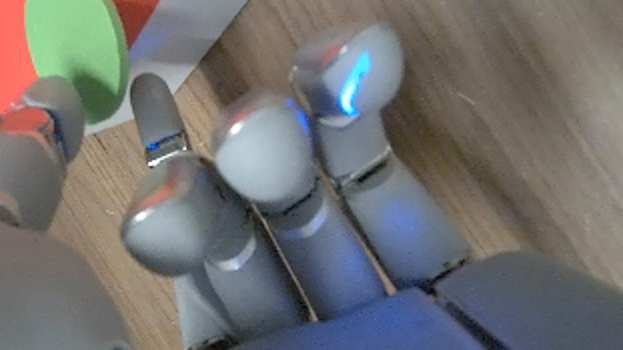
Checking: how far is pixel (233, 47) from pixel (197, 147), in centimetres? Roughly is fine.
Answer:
6 cm
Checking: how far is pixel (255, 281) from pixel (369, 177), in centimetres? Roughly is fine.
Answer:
3 cm
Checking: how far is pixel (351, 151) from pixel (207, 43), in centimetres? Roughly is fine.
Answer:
12 cm
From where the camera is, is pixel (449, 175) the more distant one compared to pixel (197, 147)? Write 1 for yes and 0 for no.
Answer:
0
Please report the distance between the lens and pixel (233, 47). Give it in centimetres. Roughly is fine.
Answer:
21 cm
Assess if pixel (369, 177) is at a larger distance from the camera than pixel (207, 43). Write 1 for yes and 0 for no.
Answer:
0
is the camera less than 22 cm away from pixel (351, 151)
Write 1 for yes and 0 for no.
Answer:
1
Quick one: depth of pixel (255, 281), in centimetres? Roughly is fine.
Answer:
10 cm
